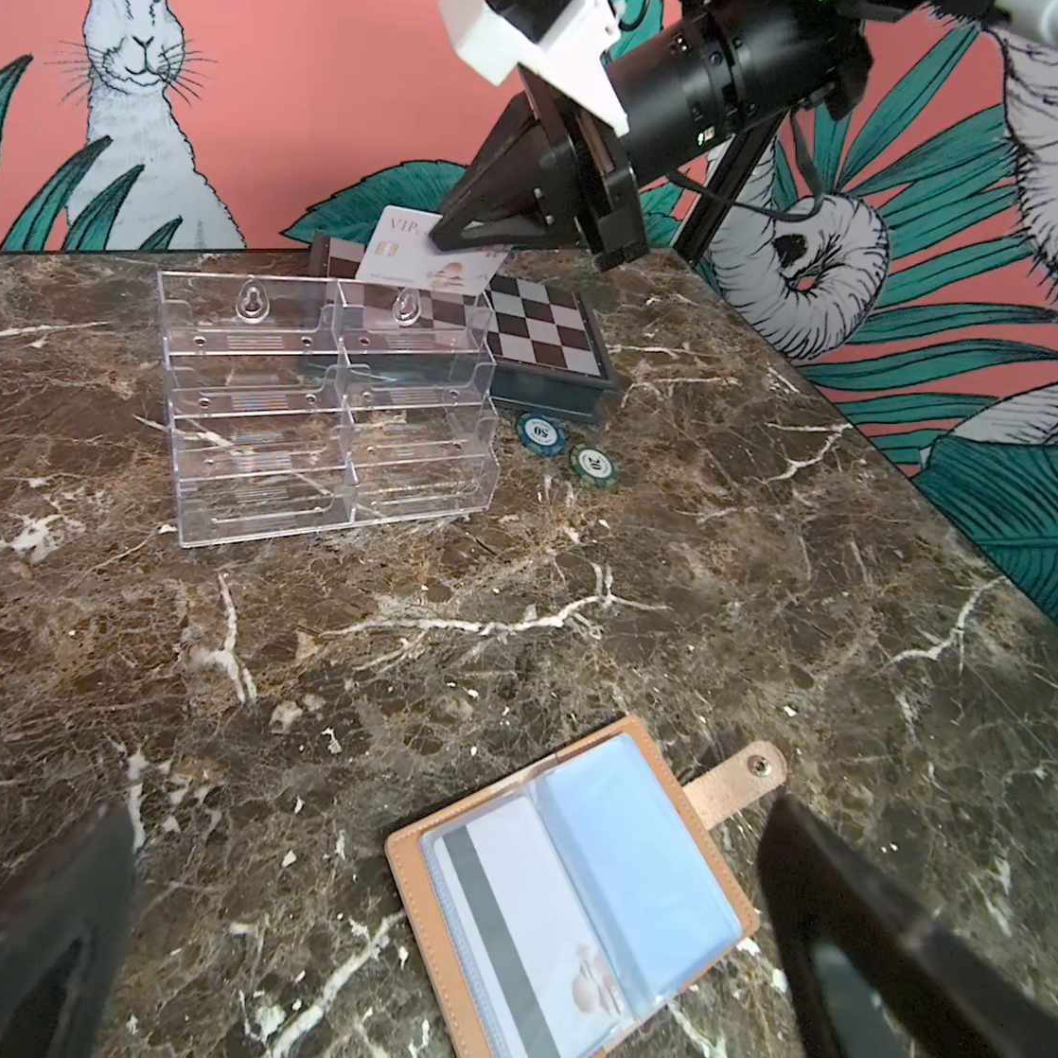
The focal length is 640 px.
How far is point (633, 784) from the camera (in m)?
0.332
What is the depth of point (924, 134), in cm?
62.4
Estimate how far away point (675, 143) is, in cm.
30.2
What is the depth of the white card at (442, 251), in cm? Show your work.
Real size ≈ 8.3 cm
Opposite edges: (369, 242), (504, 260)
Size in pixels = √((504 − 369)² + (260 − 242)²) = 136 px
Distance from the camera = focal length × real size ÷ size in pixels = 640 × 8.3 ÷ 136 = 39.1 cm
